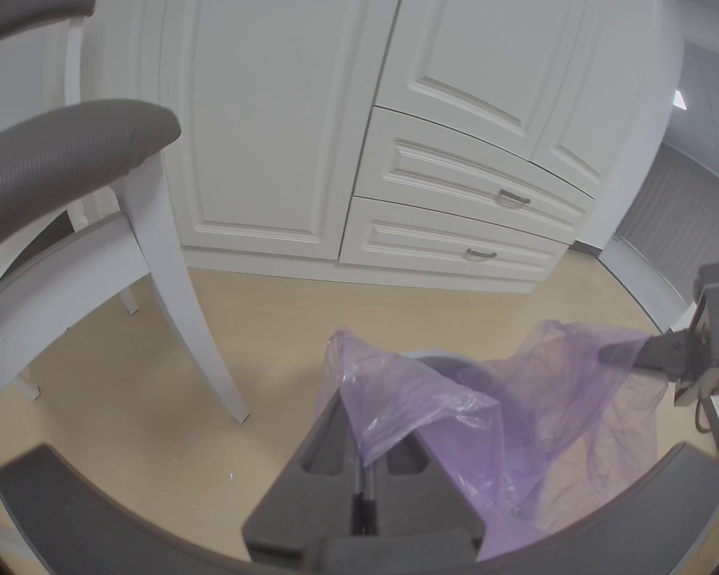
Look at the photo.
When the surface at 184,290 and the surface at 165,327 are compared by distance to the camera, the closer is the surface at 184,290.
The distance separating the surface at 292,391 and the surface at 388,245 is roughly 393 millimeters.
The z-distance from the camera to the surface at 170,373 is 362 millimeters.
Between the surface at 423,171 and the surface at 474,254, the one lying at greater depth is the surface at 474,254.
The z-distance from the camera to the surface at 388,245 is 568 millimeters.
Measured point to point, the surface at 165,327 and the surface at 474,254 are 796 millimeters apart.
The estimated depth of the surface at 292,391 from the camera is 414 millimeters.
